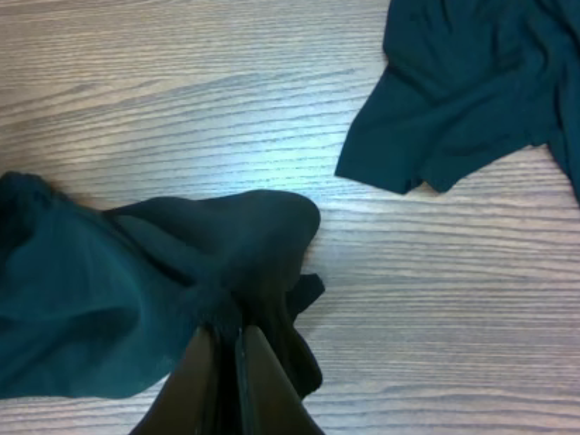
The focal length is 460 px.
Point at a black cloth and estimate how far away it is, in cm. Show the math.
Position in the image: (66, 301)
Edges: (73, 203), (77, 396)
Apparent size = √((77 - 73)² + (396 - 203)²) = 193 px
Physical size ≈ 17.3 cm
Depth = focal length · physical size / apparent size = 460 · 17.3 / 193 = 41.2 cm
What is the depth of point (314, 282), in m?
0.412
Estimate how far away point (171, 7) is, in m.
0.464
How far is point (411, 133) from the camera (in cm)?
40.4
